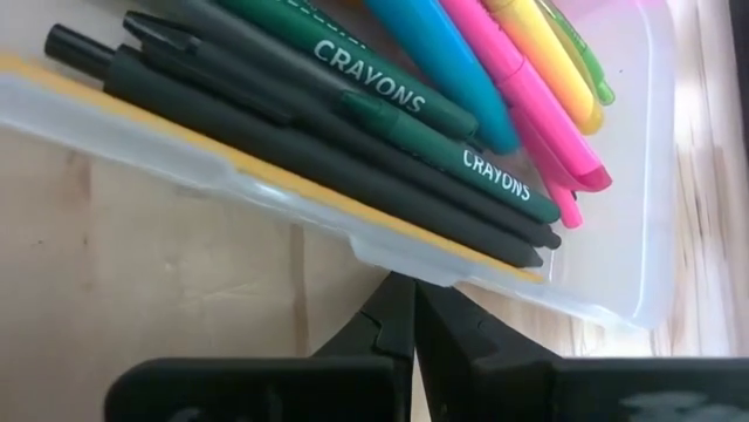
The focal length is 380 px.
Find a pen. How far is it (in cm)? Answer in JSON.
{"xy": [136, 83], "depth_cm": 7.3}
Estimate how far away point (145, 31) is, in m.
0.074
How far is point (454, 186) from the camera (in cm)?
10.5
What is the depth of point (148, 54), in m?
0.074
